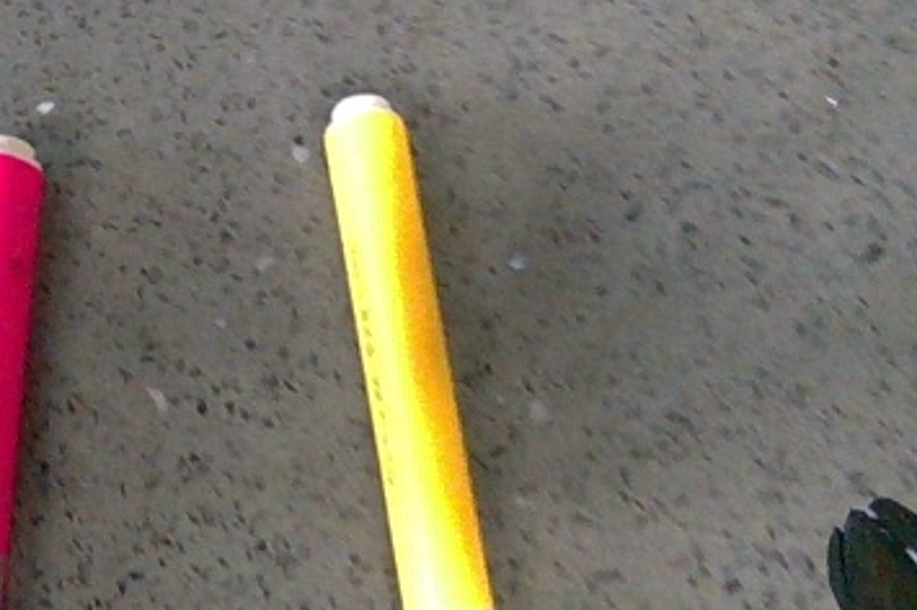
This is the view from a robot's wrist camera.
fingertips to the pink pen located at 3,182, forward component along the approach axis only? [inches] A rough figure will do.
4 in
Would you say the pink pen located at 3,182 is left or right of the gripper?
Left
